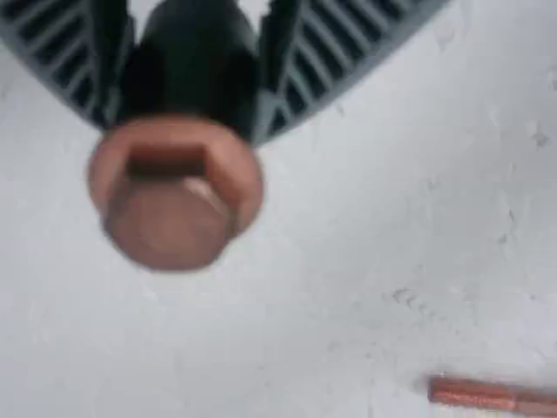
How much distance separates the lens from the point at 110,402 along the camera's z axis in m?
0.220

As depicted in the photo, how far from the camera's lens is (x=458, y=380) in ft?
0.661

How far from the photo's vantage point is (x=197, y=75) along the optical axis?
0.072 m

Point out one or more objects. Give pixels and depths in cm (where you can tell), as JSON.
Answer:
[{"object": "black sleeve", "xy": [192, 51], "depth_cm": 7.6}, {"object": "copper bolt", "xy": [174, 196]}]

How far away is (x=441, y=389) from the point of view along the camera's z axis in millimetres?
200

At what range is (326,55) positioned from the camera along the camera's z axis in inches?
2.68
